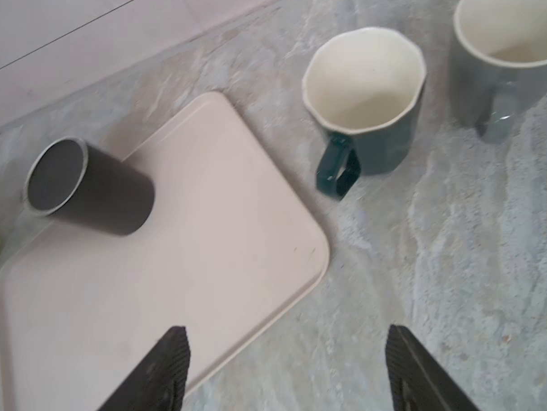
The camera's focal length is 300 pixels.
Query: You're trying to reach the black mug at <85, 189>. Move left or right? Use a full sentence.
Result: Horizontally, the black mug at <85, 189> is offset from the gripper to the left.
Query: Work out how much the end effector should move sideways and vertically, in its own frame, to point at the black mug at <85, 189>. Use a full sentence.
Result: The sideways and vertical offset from the gripper's axis to the black mug at <85, 189> is 19.1 cm left and 6.1 cm down.
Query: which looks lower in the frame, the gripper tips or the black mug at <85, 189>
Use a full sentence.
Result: In the frame, the gripper tips appear lower than the black mug at <85, 189>.
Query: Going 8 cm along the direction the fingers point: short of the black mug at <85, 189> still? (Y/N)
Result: Y
